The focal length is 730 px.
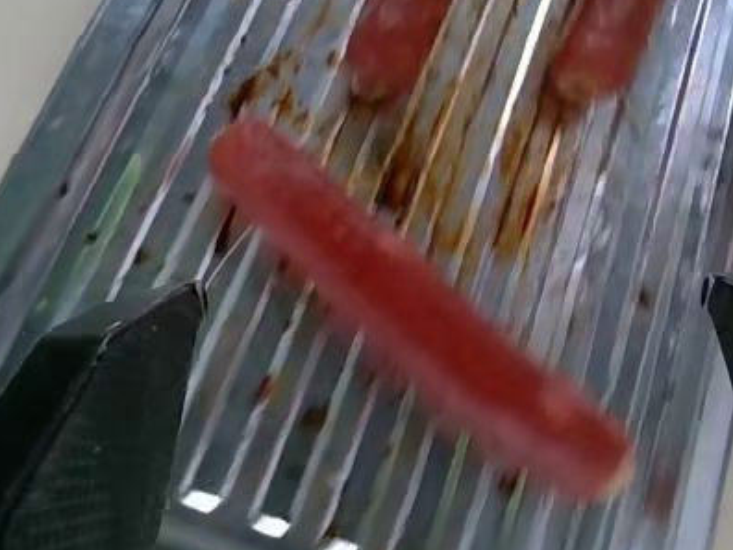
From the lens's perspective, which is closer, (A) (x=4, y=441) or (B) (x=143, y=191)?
(A) (x=4, y=441)

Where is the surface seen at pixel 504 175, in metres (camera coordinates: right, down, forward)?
(0.030, -0.022, 0.158)

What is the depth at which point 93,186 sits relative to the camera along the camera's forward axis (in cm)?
14.2

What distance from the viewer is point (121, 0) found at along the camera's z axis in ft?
0.492

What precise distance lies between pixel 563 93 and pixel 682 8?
0.132ft

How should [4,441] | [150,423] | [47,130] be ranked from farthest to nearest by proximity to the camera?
[47,130], [150,423], [4,441]

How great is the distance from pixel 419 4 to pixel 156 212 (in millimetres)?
70

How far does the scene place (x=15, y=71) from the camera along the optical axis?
15.0 centimetres

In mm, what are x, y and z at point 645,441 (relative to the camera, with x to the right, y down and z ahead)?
(57, 34, 146)

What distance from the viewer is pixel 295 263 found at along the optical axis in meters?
0.145

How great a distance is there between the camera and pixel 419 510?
0.465 ft

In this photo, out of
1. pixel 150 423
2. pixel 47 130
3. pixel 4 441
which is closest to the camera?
pixel 4 441

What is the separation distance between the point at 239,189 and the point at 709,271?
0.102m

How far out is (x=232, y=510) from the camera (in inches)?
5.38

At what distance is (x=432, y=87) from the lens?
0.159 m

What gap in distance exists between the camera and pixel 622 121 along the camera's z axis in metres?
0.163

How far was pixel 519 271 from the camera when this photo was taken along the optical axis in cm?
15.4

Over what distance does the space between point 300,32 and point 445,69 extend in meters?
0.032

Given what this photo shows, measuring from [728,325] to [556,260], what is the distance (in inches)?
2.52

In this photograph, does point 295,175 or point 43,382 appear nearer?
point 43,382

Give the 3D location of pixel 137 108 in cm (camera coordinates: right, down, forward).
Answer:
(-4.5, -3.3, 14.7)

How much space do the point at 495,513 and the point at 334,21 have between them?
0.108 metres

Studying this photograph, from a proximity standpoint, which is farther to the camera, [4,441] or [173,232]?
[173,232]
